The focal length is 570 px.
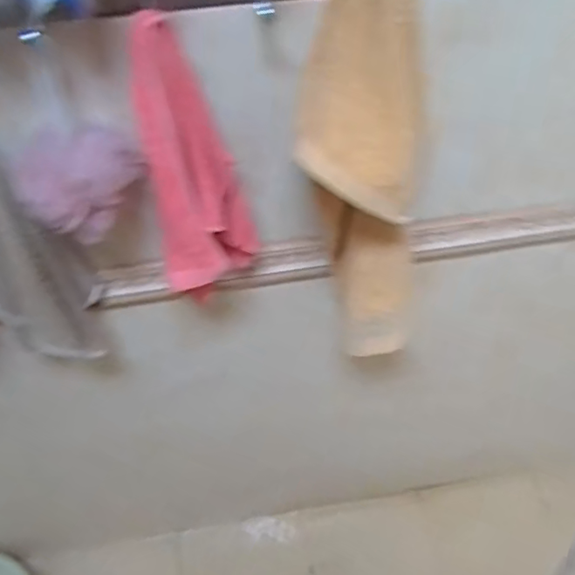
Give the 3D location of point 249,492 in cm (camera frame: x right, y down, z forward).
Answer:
(-8.7, 46.5, 127.8)

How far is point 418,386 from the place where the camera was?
3.430ft

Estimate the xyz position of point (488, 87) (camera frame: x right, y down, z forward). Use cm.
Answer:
(22.7, -22.6, 64.0)

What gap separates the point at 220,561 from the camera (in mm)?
1266

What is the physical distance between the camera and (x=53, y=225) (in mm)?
550

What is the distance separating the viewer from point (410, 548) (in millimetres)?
1278

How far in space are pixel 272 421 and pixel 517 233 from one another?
635mm

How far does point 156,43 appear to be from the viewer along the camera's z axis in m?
0.48

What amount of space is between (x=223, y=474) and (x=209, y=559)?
0.20 m

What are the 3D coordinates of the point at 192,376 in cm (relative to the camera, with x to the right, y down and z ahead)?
(-17.6, 16.5, 104.3)

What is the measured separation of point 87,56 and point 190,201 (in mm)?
160

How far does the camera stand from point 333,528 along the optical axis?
1.30 m

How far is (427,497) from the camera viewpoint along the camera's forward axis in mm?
1337

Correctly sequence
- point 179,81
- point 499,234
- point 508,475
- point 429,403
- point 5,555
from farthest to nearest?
1. point 508,475
2. point 5,555
3. point 429,403
4. point 499,234
5. point 179,81

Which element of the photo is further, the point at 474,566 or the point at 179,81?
the point at 474,566

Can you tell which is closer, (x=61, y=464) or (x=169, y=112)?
(x=169, y=112)

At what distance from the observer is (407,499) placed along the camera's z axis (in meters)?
1.34

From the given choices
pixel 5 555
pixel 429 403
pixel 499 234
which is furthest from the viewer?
pixel 5 555

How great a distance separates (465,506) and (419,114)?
108.8 centimetres

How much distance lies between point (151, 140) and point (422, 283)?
1.504 feet

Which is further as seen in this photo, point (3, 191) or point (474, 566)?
point (474, 566)

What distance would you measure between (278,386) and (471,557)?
0.62 metres

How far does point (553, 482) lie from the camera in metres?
1.32
